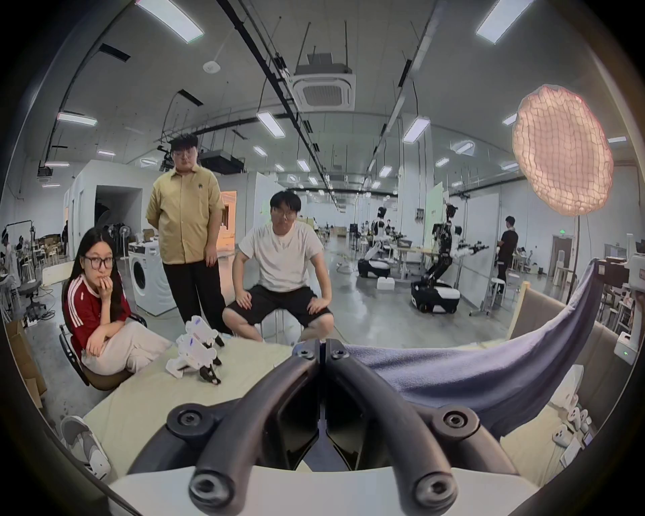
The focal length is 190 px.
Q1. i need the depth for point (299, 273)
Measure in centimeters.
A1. 133.7

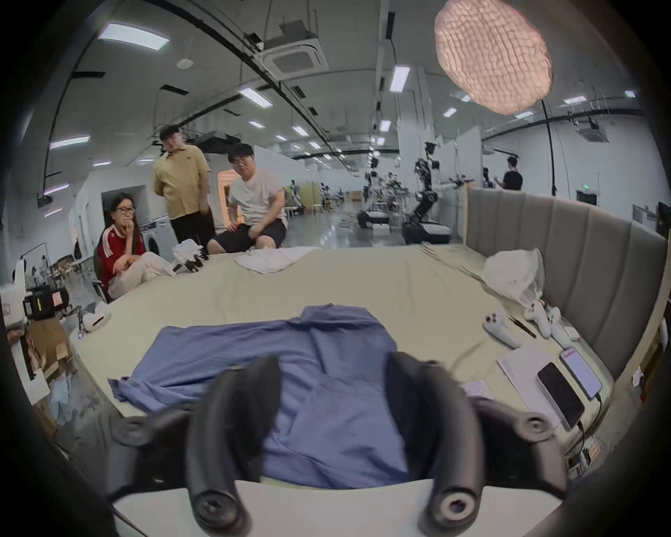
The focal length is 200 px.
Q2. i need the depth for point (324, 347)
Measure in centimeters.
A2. 41.8

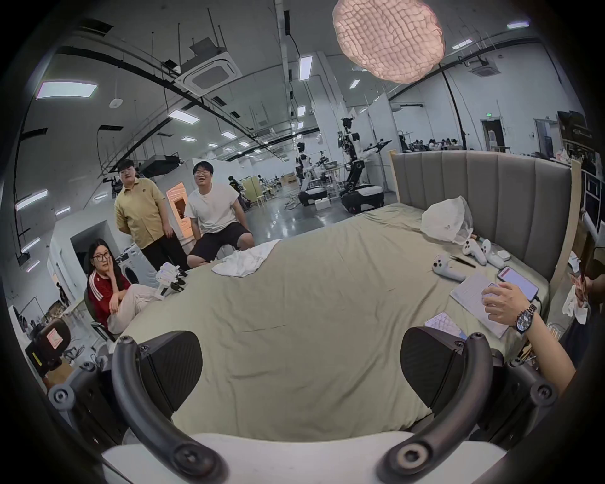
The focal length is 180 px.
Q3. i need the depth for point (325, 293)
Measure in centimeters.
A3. 60.8

